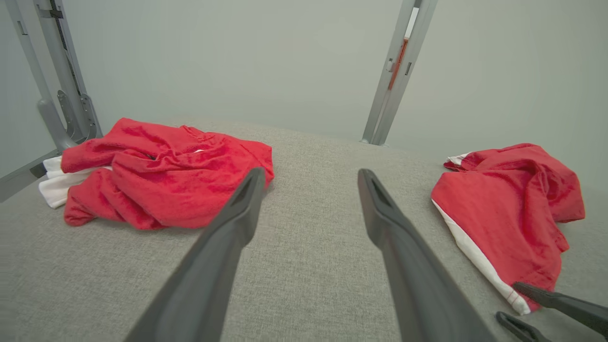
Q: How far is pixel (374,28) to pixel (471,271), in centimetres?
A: 60.9 cm
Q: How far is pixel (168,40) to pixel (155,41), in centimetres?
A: 4.3 cm
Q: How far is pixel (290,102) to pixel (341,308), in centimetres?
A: 63.5 cm
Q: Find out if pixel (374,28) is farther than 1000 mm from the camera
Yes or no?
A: no
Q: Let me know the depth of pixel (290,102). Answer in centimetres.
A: 73.8 cm
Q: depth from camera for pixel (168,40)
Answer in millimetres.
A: 672 mm
